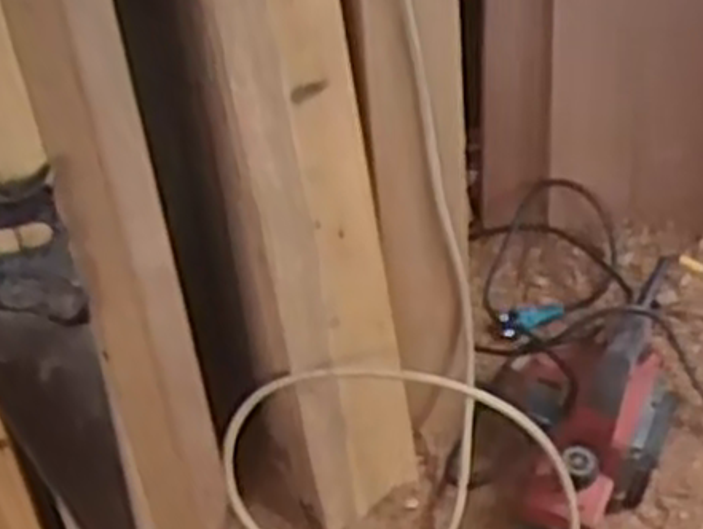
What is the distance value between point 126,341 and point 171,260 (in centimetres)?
7.9

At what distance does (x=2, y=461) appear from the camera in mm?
976

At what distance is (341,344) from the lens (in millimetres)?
1070

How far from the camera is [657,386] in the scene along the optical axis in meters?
1.27

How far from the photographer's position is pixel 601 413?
3.900 ft

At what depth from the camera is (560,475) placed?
1.14 m

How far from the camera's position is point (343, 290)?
1.05 metres

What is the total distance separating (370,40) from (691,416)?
592 millimetres

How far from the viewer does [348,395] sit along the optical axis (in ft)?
3.58

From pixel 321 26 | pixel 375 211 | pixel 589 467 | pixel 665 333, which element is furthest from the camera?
pixel 665 333

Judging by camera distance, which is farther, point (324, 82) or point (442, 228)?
point (442, 228)

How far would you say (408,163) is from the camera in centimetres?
105.3

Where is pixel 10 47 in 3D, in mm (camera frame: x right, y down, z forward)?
(-225, -143, 783)

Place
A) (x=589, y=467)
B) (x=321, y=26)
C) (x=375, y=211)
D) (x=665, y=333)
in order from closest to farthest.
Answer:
(x=321, y=26) < (x=375, y=211) < (x=589, y=467) < (x=665, y=333)

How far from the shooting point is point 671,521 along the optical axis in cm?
120.5

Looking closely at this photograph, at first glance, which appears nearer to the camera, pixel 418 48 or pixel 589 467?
pixel 418 48

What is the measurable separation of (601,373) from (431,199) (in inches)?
11.73

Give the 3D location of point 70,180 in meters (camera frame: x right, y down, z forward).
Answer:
(-0.199, -0.059, 0.842)

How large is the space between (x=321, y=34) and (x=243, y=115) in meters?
0.09

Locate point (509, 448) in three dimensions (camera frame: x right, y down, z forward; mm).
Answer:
(167, 195, 1242)

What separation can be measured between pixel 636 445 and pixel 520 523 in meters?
0.14

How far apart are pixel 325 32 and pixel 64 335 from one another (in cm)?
31.2

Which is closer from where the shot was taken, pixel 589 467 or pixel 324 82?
pixel 324 82
